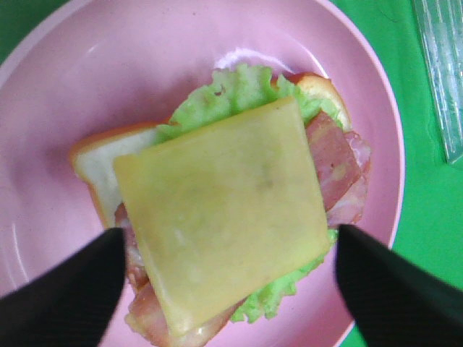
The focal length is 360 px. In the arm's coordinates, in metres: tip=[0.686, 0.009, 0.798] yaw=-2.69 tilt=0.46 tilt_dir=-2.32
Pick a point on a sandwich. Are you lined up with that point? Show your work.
Sandwich: pixel (230, 194)
Going straight down, the gripper lands at: (203, 225)
Error right in the picture ≈ 0.012 m
Error up in the picture ≈ 0.012 m
Picture right, in the arm's axes = (cos(yaw), sin(yaw)) = (cos(-2.69), sin(-2.69)) = (-0.900, -0.436)
Picture up, in the arm's axes = (-sin(yaw), cos(yaw)) = (0.436, -0.900)
Move = error right × picture right + error up × picture up = 0.012 × (-0.900, -0.436) + 0.012 × (0.436, -0.900) = (-0.006, -0.016) m
Goal = tip + move = (0.686, 0.009) + (-0.006, -0.016) = (0.680, -0.007) m
Length of the move = √((-0.006)² + (-0.016)²) = 0.017 m
Lined up (within 0.02 m)? 0.017 < 0.02, so yes
